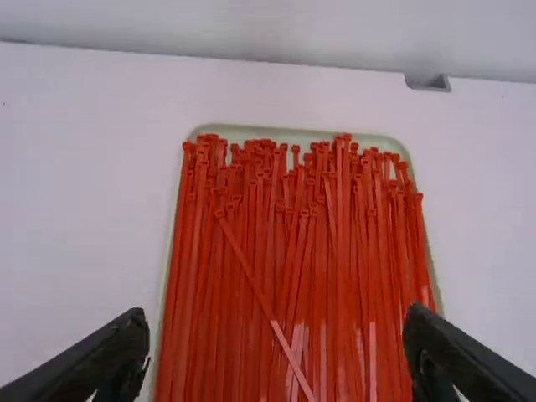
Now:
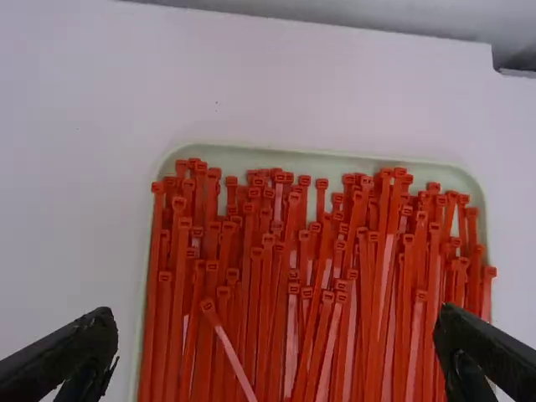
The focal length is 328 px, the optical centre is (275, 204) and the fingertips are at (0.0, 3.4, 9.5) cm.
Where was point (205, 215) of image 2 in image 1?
[217, 163]
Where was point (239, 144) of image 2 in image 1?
[240, 124]
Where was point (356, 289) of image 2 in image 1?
[324, 209]
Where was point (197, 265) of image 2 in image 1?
[212, 191]
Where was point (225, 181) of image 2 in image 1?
[230, 147]
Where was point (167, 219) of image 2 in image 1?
[191, 166]
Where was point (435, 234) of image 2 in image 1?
[378, 175]
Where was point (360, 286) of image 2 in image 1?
[327, 206]
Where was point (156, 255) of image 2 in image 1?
[184, 185]
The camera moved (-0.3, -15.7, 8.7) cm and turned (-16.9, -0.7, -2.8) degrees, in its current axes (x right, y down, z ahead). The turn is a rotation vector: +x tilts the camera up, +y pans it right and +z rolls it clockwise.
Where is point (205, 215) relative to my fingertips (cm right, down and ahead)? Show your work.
Same point in image 1: (217, 163)
Lens distortion: small
Without the rotation = (217, 163) rotated by (16.9, 0.7, 2.8) degrees = (221, 55)
Shift in y = 55 - 215 = -160 px
Pixels from centre = 55 - 204 = -149 px
Depth = (focal length · move down - pixels from centre · move ahead) / shift = (328 · (-15.7) - (-149) · 8.7) / (-160) = (-5149.6 - (-1296.3)) / (-160) = -3853.3 / (-160) = 24.1 cm
Right of the camera = (x - centre x) · depth / focal length = (205 - 275) · 24.1 / 328 = -5.1 cm
Down from the camera = (y - centre y) · depth / focal length = (215 - 204) · 24.1 / 328 = 0.8 cm
Offset = (right, down, depth) - fingertips = (-5.1, 0.8, 24.1) - (0.0, 3.4, 9.5) = (-5.1, -2.6, 14.6) cm
If I closed now, would that point be between the fingertips? no
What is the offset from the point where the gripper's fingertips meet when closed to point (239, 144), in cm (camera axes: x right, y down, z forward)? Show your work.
Same point in image 1: (240, 124)
Lens distortion: small
Without the rotation = (240, 124) rotated by (16.9, 0.7, 2.8) degrees = (247, 8)
Shift in y = 8 - 144 = -136 px
Pixels from centre = 8 - 204 = -196 px
Depth = (focal length · move down - pixels from centre · move ahead) / shift = (328 · (-15.7) - (-196) · 8.7) / (-136) = (-5149.6 - (-1705.2)) / (-136) = -3444.4 / (-136) = 25.3 cm
Right of the camera = (x - centre x) · depth / focal length = (239 - 275) · 25.3 / 328 = -2.8 cm
Down from the camera = (y - centre y) · depth / focal length = (144 - 204) · 25.3 / 328 = -4.6 cm
Offset = (right, down, depth) - fingertips = (-2.8, -4.6, 25.3) - (0.0, 3.4, 9.5) = (-2.8, -8.0, 15.8) cm
If I closed now, would that point be between the fingertips? no
